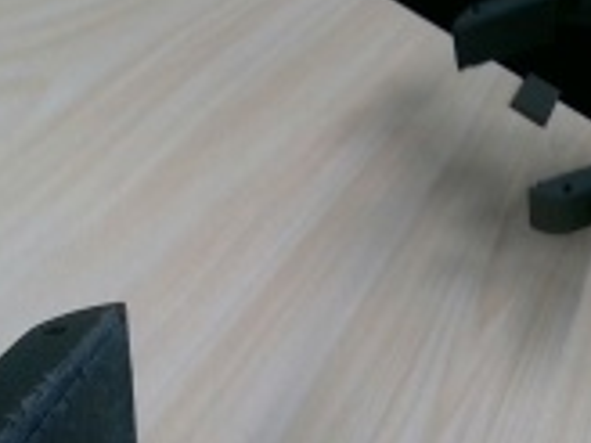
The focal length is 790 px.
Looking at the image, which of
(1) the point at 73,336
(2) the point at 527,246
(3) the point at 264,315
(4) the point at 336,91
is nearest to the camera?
(1) the point at 73,336

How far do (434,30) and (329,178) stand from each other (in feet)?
0.544

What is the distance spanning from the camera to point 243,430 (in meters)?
0.200

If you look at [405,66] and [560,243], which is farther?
[405,66]

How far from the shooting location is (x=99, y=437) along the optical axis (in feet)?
0.282

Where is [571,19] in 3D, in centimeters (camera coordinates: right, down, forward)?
(10.3, -7.5, 29.3)

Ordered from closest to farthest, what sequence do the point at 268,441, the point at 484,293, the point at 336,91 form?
the point at 268,441, the point at 484,293, the point at 336,91

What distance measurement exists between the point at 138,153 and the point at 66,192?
1.30 inches

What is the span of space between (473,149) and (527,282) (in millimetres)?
82

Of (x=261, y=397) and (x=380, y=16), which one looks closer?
(x=261, y=397)

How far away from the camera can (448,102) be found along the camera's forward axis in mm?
374

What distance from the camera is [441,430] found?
0.223 metres

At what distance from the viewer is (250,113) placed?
0.309m

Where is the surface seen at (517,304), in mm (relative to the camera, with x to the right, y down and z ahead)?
(81, 30, 280)

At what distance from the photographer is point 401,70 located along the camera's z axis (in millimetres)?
380

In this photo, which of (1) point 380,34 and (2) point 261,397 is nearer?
(2) point 261,397

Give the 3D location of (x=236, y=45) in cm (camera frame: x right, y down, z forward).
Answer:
(-2.4, -7.3, 34.2)

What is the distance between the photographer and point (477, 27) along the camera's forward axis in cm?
29.7

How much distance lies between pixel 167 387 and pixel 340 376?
0.052 m

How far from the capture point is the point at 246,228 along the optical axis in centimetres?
25.9

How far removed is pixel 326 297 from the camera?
248 mm

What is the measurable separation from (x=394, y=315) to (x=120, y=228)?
90 mm

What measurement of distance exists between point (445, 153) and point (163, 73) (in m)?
0.121
